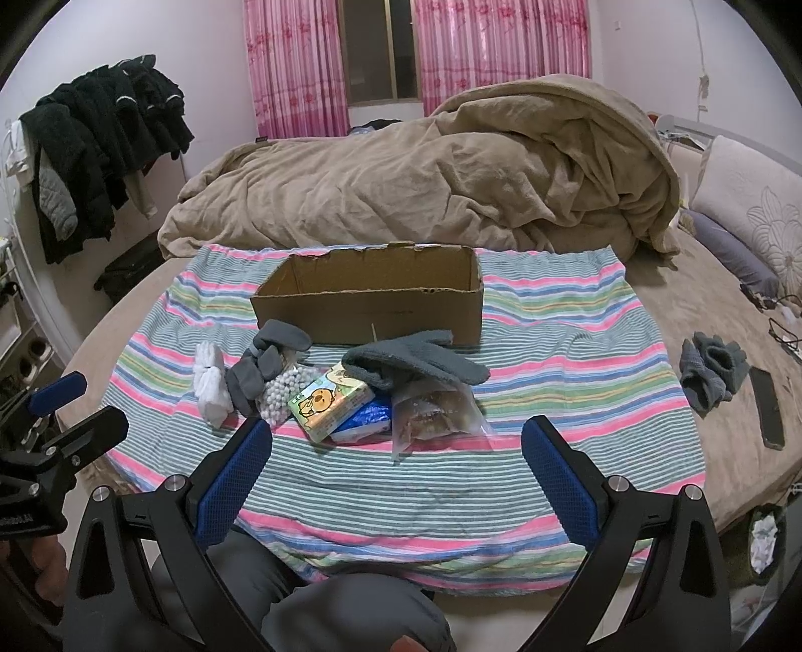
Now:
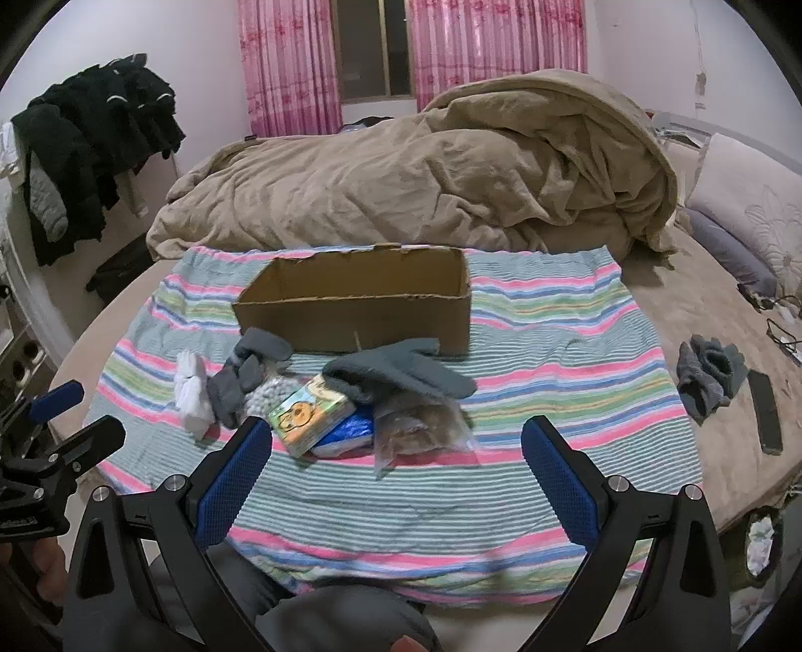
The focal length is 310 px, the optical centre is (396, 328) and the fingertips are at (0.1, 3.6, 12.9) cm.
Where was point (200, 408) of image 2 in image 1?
[219, 396]
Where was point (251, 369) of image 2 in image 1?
[271, 359]
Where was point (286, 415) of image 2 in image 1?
[307, 402]
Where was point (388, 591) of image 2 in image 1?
[399, 579]
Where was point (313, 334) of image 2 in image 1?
[330, 327]
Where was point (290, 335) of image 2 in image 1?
[309, 327]
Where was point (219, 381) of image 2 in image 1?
[238, 371]
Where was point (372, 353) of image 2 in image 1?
[389, 343]
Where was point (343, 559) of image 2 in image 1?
[359, 544]
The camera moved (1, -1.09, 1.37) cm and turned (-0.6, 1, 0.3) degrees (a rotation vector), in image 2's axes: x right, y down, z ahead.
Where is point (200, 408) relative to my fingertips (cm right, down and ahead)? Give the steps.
Match in image 1: (219, 396)
Lens distortion: too large to triangulate
Estimated depth ≈ 23.2 cm
Right of the camera ≈ -17.7 cm
Down from the camera ≈ 7.2 cm
Offset = (right, down, depth) - fingertips = (-17.7, 7.2, 23.2) - (0.1, 3.6, 12.9) = (-17.8, 3.6, 10.3) cm
Is that point where the fingertips would close? no
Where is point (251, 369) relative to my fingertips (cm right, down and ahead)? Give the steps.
Match in image 1: (271, 359)
Lens distortion: too large to triangulate
Estimated depth ≈ 26.2 cm
Right of the camera ≈ -13.3 cm
Down from the camera ≈ 3.8 cm
Offset = (right, down, depth) - fingertips = (-13.3, 3.8, 26.2) - (0.1, 3.6, 12.9) = (-13.4, 0.2, 13.3) cm
Is that point where the fingertips would close? no
